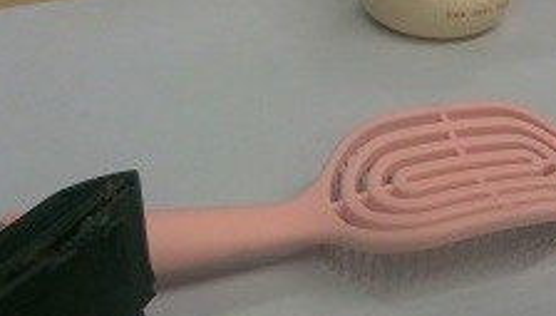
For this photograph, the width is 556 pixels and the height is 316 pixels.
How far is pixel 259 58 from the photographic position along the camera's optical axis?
0.336 meters

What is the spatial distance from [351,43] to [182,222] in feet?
0.641

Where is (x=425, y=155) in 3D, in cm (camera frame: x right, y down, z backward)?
(5.8, -0.1, -20.6)

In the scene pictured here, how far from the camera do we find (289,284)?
20.6 cm

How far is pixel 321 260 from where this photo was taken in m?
0.214

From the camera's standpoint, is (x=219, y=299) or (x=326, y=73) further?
(x=326, y=73)

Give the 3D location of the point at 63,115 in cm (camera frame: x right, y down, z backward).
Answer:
(-11.0, -2.2, -30.1)

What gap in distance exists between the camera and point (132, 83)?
0.322 metres

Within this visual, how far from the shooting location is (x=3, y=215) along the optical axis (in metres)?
0.245

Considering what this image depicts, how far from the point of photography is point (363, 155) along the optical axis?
0.210m

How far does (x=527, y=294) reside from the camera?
0.191 meters

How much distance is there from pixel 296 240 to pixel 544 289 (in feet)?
0.318

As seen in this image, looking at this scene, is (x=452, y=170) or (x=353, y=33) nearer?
(x=452, y=170)

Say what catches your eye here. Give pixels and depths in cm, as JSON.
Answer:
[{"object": "brush", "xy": [433, 185], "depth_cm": 19.2}]

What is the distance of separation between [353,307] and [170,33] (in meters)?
0.238

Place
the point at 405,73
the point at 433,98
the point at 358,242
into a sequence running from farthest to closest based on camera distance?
the point at 405,73
the point at 433,98
the point at 358,242

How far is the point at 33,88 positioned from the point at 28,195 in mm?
91

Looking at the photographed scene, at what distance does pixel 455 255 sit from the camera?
20.6 cm
